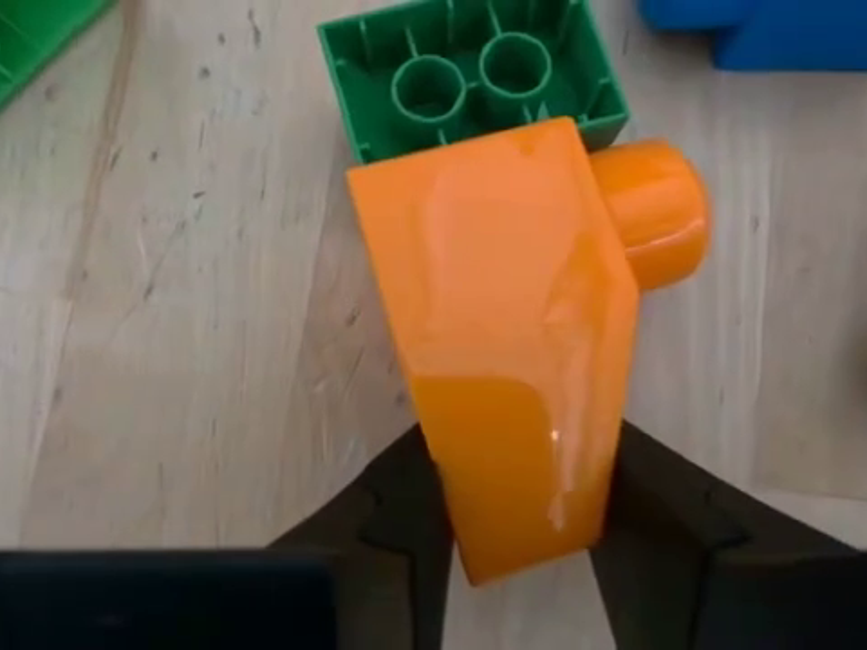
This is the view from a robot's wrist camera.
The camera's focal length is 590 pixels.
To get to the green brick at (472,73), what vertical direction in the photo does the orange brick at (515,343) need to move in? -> up
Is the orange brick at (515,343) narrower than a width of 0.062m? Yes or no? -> yes
